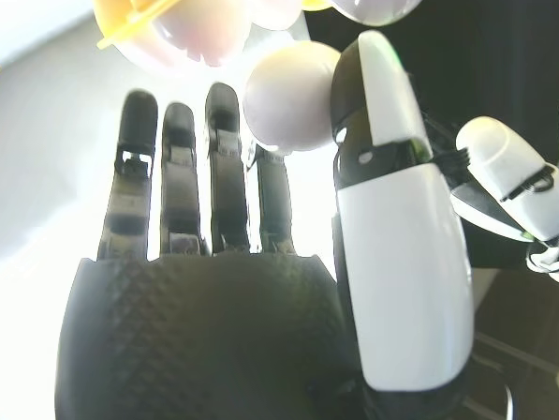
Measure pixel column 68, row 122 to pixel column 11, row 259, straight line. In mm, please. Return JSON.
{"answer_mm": 146}
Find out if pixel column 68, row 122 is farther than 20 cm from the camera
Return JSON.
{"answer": true}
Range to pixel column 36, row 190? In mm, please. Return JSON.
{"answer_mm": 282}
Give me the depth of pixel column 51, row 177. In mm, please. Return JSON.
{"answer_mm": 285}
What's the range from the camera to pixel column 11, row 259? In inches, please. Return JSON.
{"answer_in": 11.3}
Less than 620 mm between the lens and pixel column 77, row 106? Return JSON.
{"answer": true}
